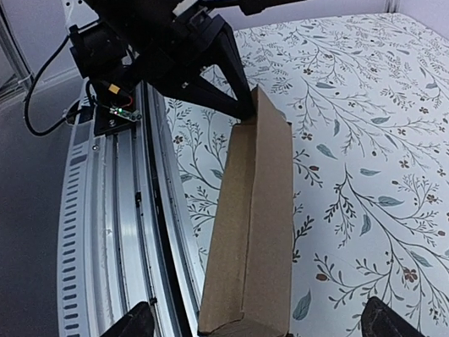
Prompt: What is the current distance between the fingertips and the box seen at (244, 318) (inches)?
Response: 1.3

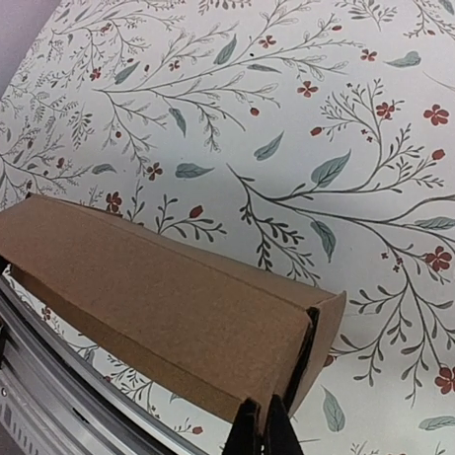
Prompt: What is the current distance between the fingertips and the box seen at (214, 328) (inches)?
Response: 1.1

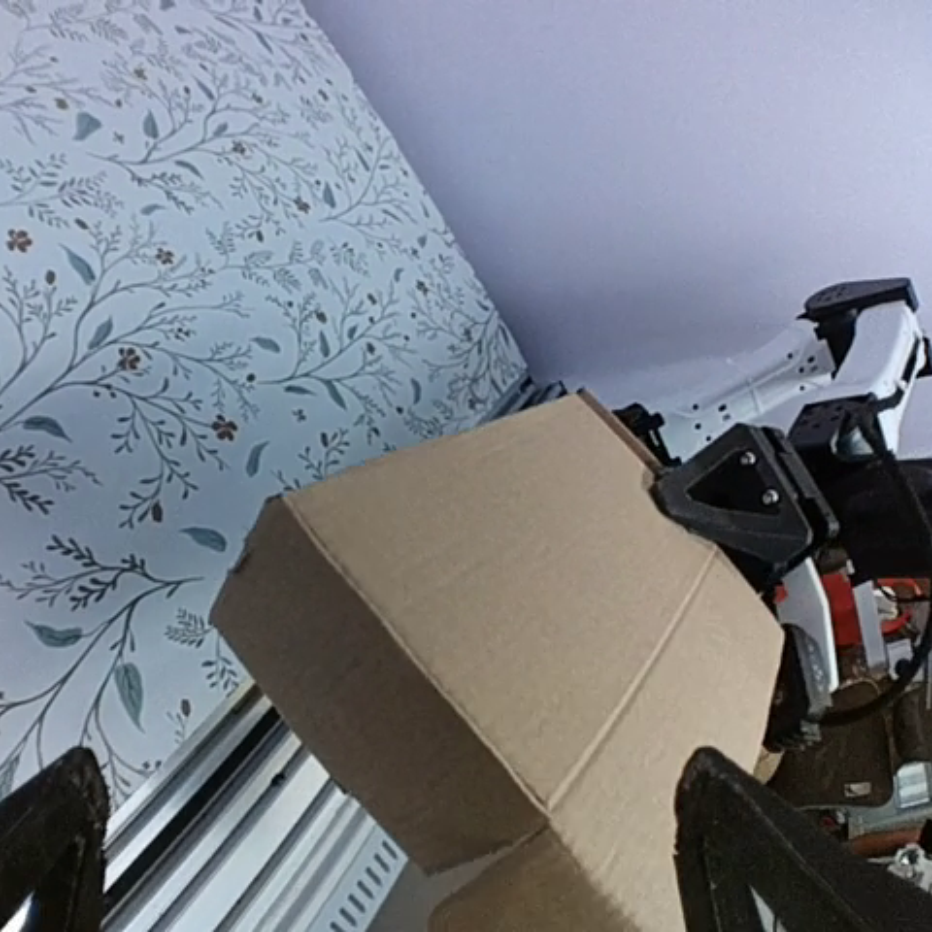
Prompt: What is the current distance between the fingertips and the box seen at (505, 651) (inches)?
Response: 2.4

